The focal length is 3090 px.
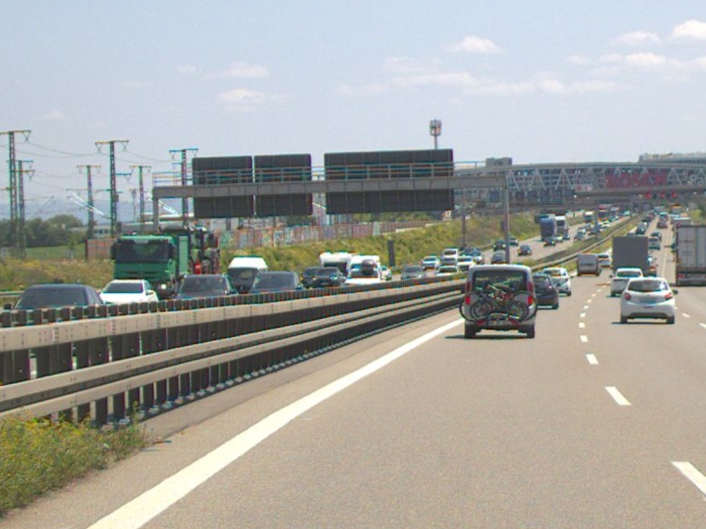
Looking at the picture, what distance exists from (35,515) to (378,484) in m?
4.12

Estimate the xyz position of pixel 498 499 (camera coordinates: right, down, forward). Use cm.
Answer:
(101, 163, 2152)

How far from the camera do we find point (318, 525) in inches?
751

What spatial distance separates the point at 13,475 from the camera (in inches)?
757

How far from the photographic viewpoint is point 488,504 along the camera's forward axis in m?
21.0

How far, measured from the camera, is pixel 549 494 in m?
22.0

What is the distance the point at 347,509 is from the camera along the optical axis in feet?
67.6

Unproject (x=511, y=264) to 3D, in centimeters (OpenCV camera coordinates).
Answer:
(386, 1, 7513)

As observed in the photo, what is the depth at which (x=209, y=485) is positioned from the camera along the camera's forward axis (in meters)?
22.7

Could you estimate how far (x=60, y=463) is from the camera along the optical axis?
2137 cm

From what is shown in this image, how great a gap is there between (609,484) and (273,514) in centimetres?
416

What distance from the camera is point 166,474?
23829 mm

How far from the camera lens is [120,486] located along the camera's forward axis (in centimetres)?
2260

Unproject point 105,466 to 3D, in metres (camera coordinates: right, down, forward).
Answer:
(-1.86, 1.51, 23.33)
